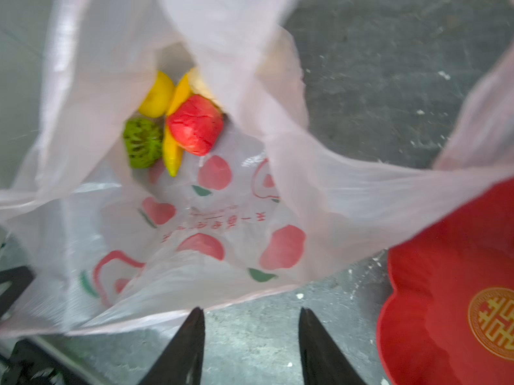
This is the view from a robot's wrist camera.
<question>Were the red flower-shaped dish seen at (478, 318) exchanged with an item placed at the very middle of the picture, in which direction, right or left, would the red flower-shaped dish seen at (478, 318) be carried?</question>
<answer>Left</answer>
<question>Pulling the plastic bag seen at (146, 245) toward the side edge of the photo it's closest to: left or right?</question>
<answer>Left</answer>
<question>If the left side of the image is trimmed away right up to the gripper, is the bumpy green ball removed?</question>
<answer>Yes</answer>
